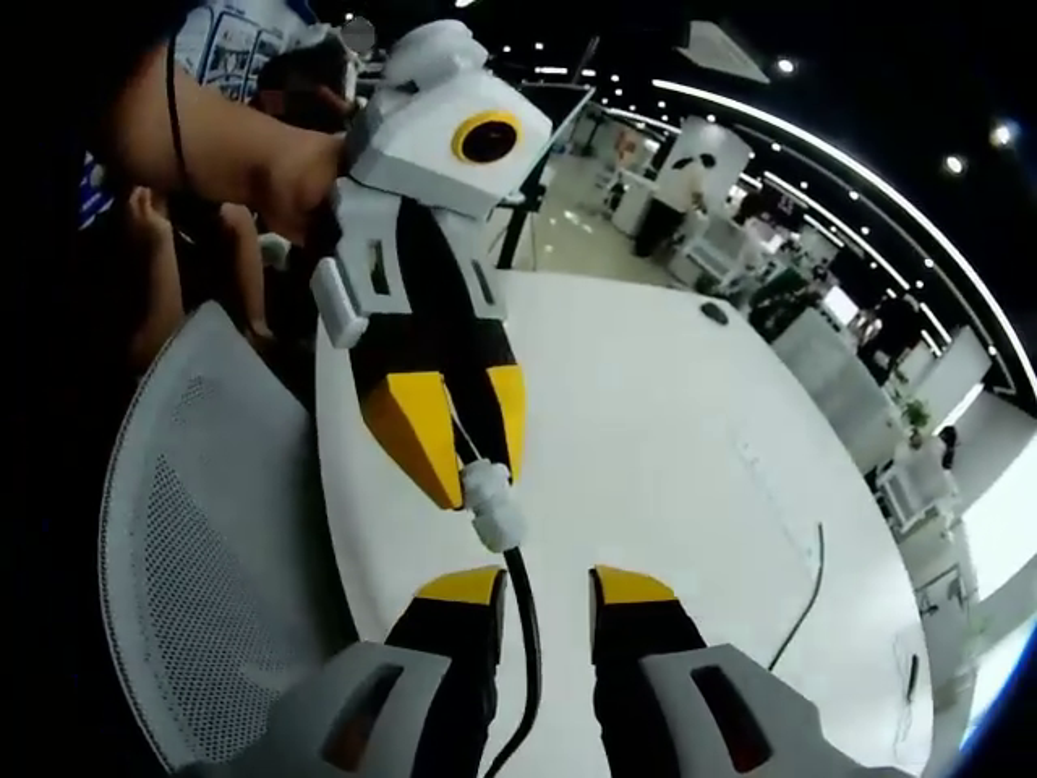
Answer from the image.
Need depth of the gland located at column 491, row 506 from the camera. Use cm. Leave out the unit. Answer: 11.0
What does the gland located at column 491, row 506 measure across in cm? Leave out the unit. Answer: 1.5
